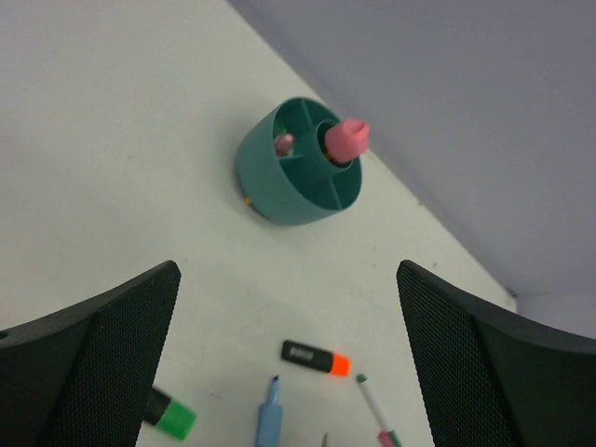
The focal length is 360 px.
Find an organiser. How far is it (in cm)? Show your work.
Pixel: (289, 191)
Edge pixels: (267, 114), (324, 217)
Apparent span = sqrt((324 - 267)^2 + (217 - 114)^2) = 118 px
True span: about 13.4 cm
Depth = focal length * true span / apparent span = 360 * 13.4 / 118 = 40.9 cm
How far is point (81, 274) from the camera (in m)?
0.326
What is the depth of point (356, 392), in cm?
50.3
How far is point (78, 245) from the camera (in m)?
0.331
